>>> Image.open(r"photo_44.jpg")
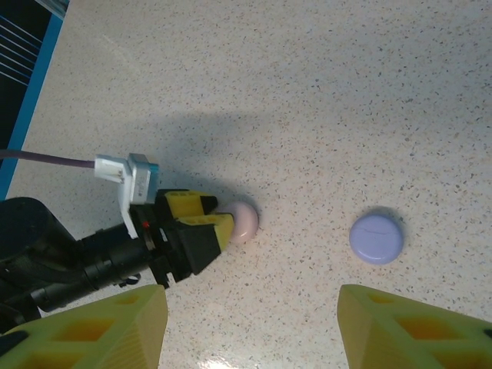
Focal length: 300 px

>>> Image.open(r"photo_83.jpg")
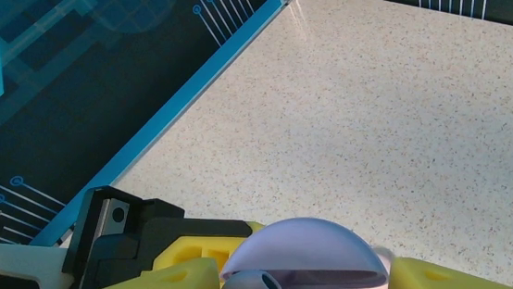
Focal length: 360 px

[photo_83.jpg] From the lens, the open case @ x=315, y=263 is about 4 inches away.
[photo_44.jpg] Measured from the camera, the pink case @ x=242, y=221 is 13 inches away.
